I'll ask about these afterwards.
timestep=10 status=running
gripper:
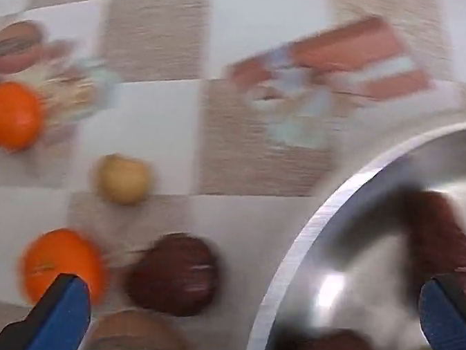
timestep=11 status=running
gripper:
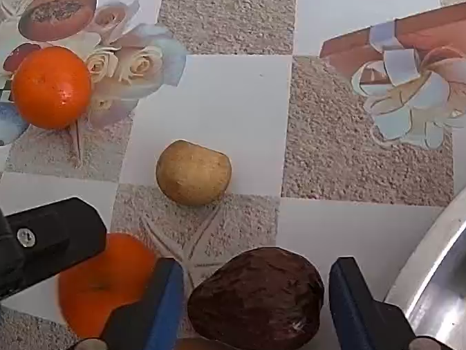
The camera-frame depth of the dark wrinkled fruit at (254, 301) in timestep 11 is 12.2 cm.
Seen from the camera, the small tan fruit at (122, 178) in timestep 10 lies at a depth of 18.6 cm.
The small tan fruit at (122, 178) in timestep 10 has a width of 3.0 cm.
